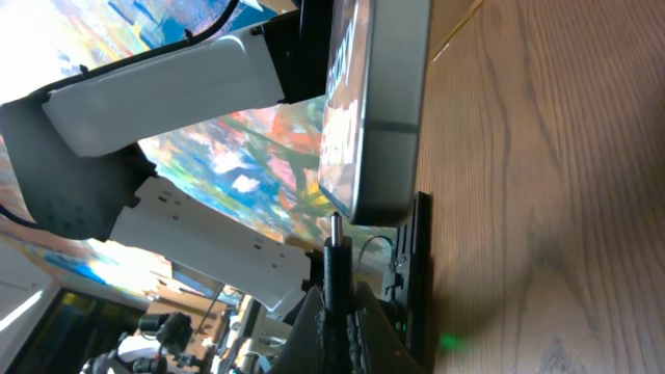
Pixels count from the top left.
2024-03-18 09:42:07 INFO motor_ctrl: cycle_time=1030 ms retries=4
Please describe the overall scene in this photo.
A gripper at the bottom of the view holds a black plug with a metal tip, close to a grey, silver-edged box. A brown wooden surface fills the right side, and a white and black robot arm is on the left. Behind the arm is a brightly coloured, painted-looking backdrop.

closest to cam between the point @ [374, 104] and the connector @ [333, 264]?
The point @ [374, 104] is closest.

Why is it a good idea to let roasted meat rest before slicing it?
Resting lets the juices settle back through the meat, so less runs out when you cut it.

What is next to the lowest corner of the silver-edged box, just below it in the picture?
The metal tip of the black plug

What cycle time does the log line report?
The log line reports a cycle time of 1030 ms.

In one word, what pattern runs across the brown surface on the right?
Woodgrain

